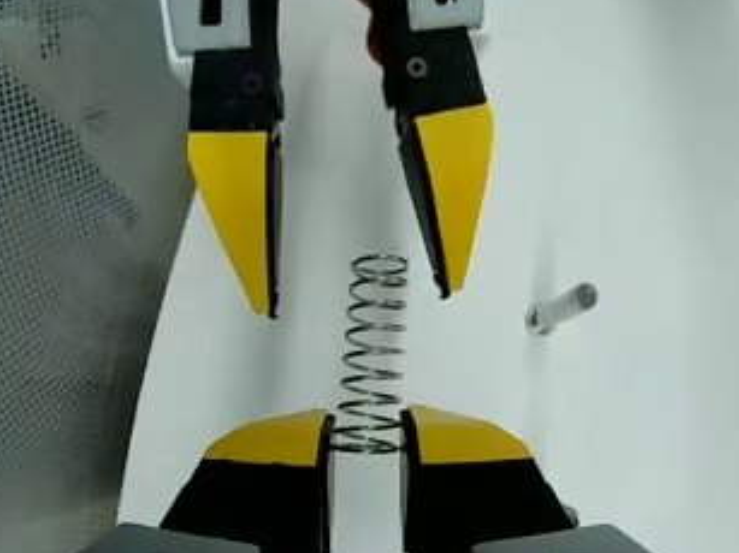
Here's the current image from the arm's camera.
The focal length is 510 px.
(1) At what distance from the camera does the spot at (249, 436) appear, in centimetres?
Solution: ~10 cm.
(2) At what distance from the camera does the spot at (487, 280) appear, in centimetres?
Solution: ~26 cm.
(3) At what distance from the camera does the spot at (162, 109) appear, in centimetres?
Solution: ~27 cm.
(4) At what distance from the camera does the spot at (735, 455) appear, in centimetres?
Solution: ~23 cm.
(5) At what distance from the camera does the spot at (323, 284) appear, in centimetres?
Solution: ~26 cm.
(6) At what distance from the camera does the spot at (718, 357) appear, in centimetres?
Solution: ~25 cm.
